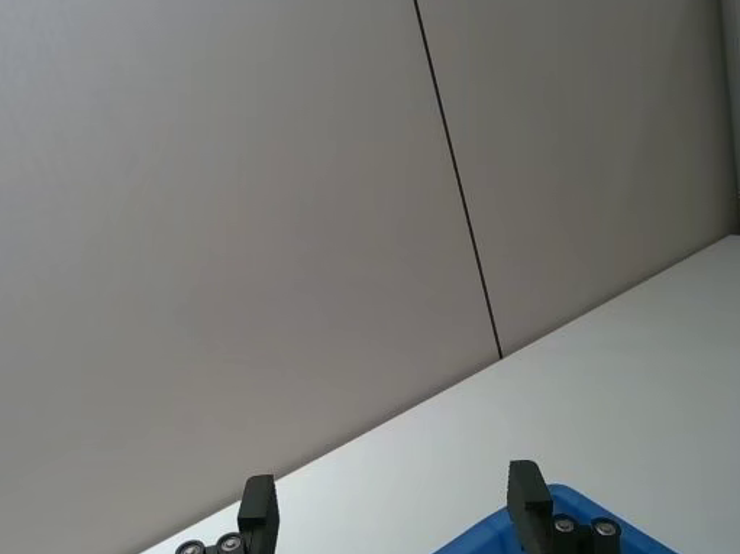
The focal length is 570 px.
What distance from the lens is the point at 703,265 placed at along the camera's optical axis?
75.3cm

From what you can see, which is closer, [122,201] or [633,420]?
[122,201]

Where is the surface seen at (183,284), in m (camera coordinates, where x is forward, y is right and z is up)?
(0.489, -0.161, -0.006)

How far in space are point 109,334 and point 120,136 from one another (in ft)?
0.529

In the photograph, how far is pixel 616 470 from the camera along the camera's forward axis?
438 millimetres

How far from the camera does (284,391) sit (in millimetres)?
545

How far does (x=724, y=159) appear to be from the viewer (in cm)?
79.9

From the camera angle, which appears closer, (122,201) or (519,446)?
(122,201)

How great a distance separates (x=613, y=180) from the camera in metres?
0.708

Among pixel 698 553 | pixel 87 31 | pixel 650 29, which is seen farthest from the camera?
pixel 650 29

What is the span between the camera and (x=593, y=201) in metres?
0.698

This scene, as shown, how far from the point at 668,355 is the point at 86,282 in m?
0.547

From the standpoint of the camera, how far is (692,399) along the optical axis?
49.3cm

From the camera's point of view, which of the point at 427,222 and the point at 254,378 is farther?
the point at 427,222

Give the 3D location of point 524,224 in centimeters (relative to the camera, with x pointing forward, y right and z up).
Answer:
(65.5, 17.6, 5.9)

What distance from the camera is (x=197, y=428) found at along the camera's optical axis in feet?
1.673

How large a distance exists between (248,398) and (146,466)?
0.344 ft

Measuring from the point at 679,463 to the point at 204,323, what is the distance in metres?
0.400

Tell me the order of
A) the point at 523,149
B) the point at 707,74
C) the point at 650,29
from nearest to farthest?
the point at 523,149, the point at 650,29, the point at 707,74

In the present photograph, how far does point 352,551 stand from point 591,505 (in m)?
0.198

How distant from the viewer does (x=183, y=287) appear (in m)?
0.489

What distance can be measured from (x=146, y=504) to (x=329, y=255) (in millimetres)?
279

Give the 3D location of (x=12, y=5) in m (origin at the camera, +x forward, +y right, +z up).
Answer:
(0.410, -0.258, 0.196)
